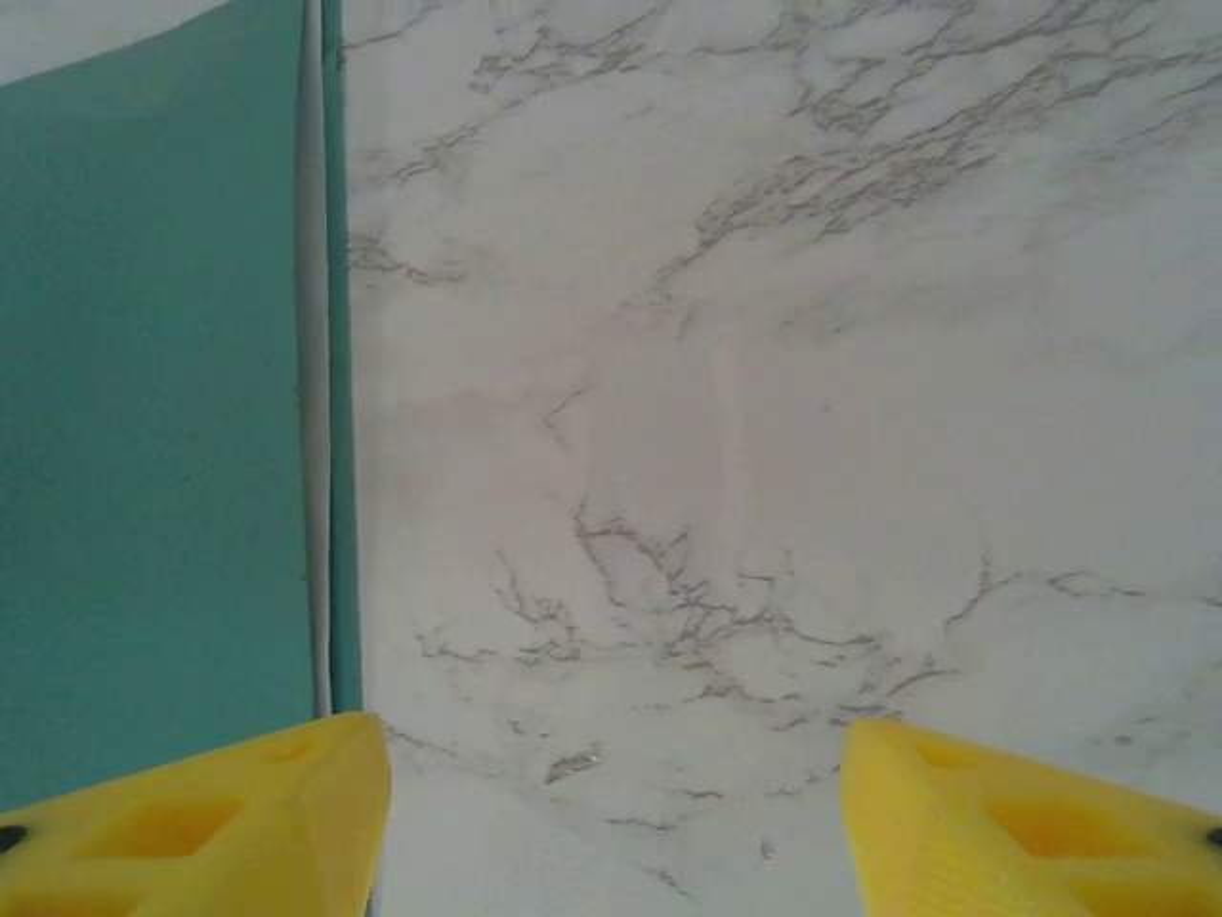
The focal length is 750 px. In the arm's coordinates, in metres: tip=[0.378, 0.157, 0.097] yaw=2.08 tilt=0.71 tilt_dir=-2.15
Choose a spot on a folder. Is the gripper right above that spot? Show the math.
Folder: pixel (155, 383)
Going straight down, the gripper lands at: (751, 689)
Offset right in the image ≈ -0.196 m
Offset up in the image ≈ 0.090 m
Image right, in the arm's axes = (cos(yaw), sin(yaw)) = (cos(2.08), sin(2.08)) = (-0.487, 0.873)
Image up, in the arm's axes = (-sin(yaw), cos(yaw)) = (-0.873, -0.487)
Move = offset right × image right + offset up × image up = -0.196 × (-0.487, 0.873) + 0.090 × (-0.873, -0.487) = (0.017, -0.215) m
Target = tip + move = (0.378, 0.157) + (0.017, -0.215) = (0.395, -0.058) m
Length of the move = √(0.017² + (-0.215)²) = 0.216 m
Lined up (within 0.02 m)? 0.216 ≥ 0.02, so no
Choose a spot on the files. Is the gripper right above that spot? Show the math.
Files: pixel (314, 383)
Going straight down, the gripper lands at: (751, 689)
Offset right in the image ≈ -0.128 m
Offset up in the image ≈ 0.083 m
Image right, in the arm's axes = (cos(yaw), sin(yaw)) = (cos(2.08), sin(2.08)) = (-0.487, 0.873)
Image up, in the arm's axes = (-sin(yaw), cos(yaw)) = (-0.873, -0.487)
Move = offset right × image right + offset up × image up = -0.128 × (-0.487, 0.873) + 0.083 × (-0.873, -0.487) = (-0.010, -0.152) m
Target = tip + move = (0.378, 0.157) + (-0.010, -0.152) = (0.368, 0.005) m
Length of the move = √((-0.010)² + (-0.152)²) = 0.152 m
Lined up (within 0.02 m)? 0.152 ≥ 0.02, so no
